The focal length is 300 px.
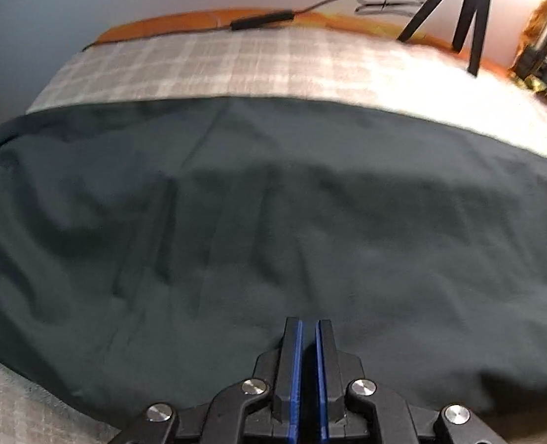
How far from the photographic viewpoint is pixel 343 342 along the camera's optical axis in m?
0.114

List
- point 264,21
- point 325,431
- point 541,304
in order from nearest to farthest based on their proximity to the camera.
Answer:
point 325,431 → point 541,304 → point 264,21

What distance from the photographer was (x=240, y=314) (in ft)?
0.409

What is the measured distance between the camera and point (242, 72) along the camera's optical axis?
0.222 metres

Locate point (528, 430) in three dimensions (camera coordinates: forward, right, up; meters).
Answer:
(0.087, 0.135, -0.110)

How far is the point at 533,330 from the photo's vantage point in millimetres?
112

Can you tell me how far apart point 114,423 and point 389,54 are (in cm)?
36.5

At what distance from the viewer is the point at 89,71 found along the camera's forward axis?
253 mm

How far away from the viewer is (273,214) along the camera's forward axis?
149 millimetres

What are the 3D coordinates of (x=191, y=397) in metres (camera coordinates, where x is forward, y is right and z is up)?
(0.100, -0.034, -0.068)

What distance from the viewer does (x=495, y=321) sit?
4.69 inches

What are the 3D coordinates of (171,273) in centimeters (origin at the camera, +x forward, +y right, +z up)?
(13.5, -4.8, -2.4)

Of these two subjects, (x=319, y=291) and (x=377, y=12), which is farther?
(x=377, y=12)

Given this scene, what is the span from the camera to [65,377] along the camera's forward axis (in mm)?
98

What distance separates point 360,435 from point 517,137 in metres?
0.310

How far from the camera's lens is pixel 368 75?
0.232m

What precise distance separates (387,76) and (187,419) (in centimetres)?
28.1

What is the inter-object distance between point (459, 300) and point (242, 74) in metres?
0.218

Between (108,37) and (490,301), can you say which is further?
(108,37)

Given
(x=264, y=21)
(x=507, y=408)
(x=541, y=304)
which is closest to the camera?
(x=507, y=408)

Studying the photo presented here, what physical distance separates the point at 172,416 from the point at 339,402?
0.144 ft

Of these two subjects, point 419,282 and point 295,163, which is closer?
point 419,282

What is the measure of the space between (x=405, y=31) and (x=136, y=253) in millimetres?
382
